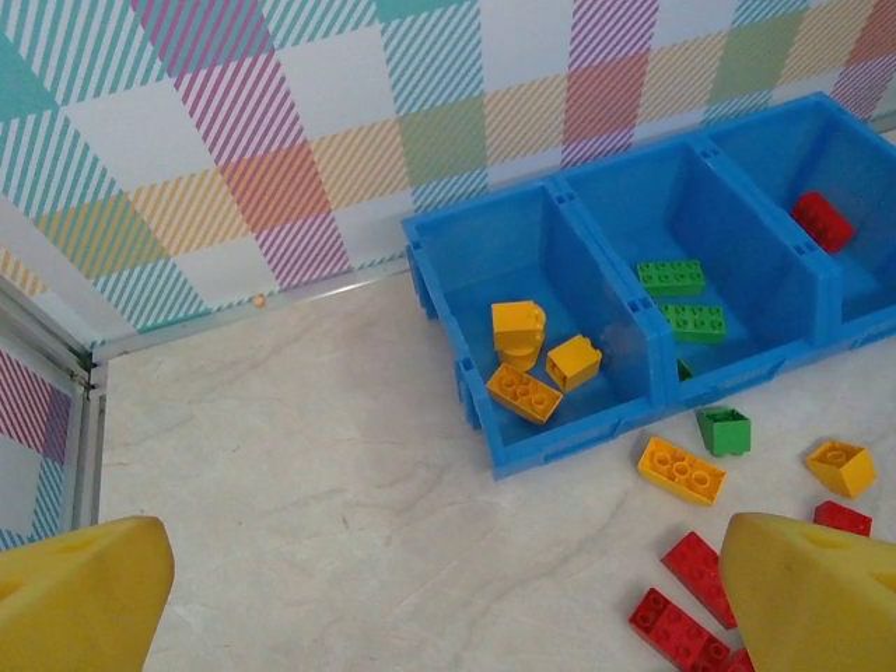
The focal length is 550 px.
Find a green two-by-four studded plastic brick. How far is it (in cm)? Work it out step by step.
Location: (695, 322)
Endpoints: (691, 342), (693, 306)
Apparent size = sqrt((693 - 691)**2 + (342 - 306)**2) = 36 px
Actual size ~ 3.6 cm
Distance = focal length * actual size / apparent size = 550 * 3.6 / 36 = 55.0 cm
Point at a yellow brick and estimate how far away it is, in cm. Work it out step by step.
Location: (574, 363)
Endpoints: (551, 377), (594, 348)
Apparent size = sqrt((594 - 551)**2 + (377 - 348)**2) = 52 px
Actual size ~ 4.8 cm
Distance = focal length * actual size / apparent size = 550 * 4.8 / 52 = 50.8 cm
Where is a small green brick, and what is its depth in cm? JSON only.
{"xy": [723, 426], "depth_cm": 46.2}
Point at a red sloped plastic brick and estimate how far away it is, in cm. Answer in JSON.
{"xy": [692, 560], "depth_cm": 41.7}
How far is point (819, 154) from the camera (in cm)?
57.6
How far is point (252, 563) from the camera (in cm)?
46.7
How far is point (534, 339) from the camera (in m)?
0.502
